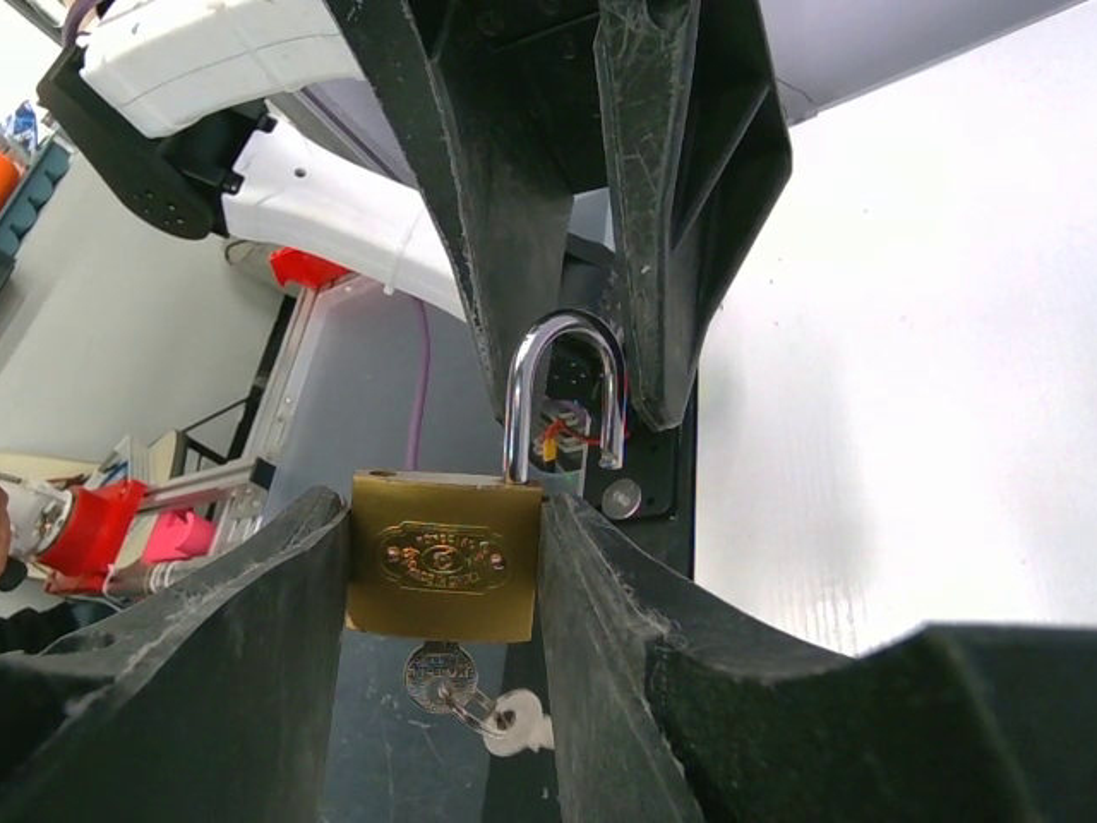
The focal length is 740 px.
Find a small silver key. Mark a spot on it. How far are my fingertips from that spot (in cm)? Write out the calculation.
Where the fingertips would meet: pixel (444, 499), depth: about 14.9 cm
Small silver key: pixel (439, 672), depth: about 15.1 cm
Forward = object depth - fingertip depth = 15.1 - 14.9 = 0.2 cm
Right of the fingertips: about -0.1 cm
Down from the fingertips: about 3.6 cm
Straight-line distance = sqrt(forward^2 + right^2 + down^2) = sqrt(0.2^2 + (-0.1)^2 + 3.6^2) = 3.6 cm
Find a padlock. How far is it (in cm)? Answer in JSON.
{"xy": [444, 527], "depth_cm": 14.5}
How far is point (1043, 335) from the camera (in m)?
0.40
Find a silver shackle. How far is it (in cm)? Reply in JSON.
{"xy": [561, 324], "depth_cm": 15.2}
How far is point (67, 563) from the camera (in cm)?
94.1
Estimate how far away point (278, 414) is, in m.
0.91
